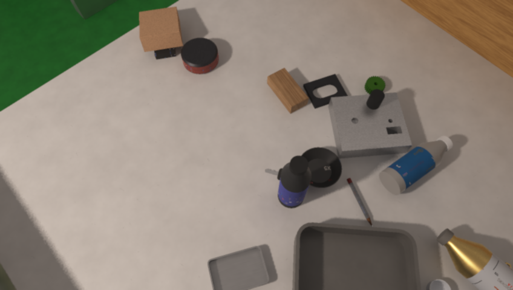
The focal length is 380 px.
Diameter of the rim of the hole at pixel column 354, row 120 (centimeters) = 1.4
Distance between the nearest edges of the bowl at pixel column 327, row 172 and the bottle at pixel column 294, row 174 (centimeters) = 0.7
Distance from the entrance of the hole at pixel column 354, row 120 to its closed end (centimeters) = 0.9
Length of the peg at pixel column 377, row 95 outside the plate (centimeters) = 3.4
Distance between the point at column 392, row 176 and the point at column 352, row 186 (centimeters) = 7.9
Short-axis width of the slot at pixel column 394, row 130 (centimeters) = 1.6
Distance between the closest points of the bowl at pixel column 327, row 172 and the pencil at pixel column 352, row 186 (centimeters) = 2.2
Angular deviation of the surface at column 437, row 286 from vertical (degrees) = 90
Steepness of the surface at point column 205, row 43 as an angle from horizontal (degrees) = 0
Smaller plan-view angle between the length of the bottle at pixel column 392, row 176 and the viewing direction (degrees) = 56
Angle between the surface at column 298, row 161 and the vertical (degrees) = 90
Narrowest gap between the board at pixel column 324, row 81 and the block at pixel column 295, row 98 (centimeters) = 1.1
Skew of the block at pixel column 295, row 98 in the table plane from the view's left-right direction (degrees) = 58
